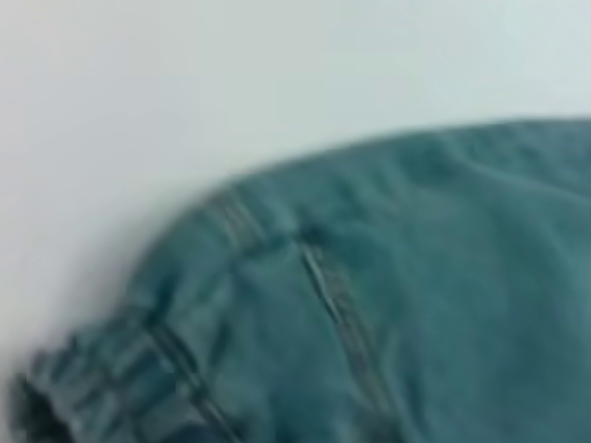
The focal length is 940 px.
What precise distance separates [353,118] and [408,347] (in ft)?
0.38

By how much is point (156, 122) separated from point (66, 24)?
1.91 inches

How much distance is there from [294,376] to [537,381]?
99 mm

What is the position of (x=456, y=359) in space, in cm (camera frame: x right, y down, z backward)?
(5.4, 4.6, -31.5)

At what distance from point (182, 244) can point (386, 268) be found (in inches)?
3.06

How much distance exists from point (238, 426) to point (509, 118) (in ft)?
0.82

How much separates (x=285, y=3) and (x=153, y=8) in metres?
0.07

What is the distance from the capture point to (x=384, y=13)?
1.489 feet

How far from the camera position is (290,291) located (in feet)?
0.97

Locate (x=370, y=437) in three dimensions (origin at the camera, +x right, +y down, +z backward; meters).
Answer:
(0.022, 0.063, -0.274)

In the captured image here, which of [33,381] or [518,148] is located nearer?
[33,381]

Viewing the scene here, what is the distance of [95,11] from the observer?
35.1 centimetres

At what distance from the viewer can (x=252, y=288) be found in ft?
0.95

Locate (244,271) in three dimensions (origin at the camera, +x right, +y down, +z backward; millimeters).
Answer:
(-16, 15, -294)

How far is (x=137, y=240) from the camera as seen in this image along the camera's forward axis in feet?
0.96

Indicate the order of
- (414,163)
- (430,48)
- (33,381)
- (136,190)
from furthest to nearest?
(430,48) > (414,163) > (136,190) > (33,381)

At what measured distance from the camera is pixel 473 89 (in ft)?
1.48

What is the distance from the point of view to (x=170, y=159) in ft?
1.05

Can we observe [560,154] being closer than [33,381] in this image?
No

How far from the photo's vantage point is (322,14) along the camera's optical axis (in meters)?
0.43

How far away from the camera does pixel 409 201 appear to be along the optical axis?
35.8 cm

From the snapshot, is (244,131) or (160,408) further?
(244,131)

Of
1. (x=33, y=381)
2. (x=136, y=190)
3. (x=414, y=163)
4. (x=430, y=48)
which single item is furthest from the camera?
(x=430, y=48)
